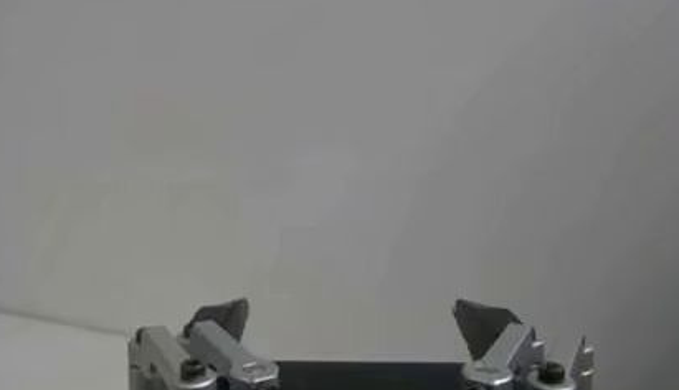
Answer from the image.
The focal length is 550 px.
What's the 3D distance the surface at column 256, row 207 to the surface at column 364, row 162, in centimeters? 12.6 centimeters
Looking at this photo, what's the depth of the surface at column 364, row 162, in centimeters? 58.3 centimeters
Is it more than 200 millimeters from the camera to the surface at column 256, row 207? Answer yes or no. yes
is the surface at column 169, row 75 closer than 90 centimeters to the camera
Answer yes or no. yes
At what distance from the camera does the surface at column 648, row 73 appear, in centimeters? 55.7 centimeters
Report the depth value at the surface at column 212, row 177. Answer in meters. 0.595 meters
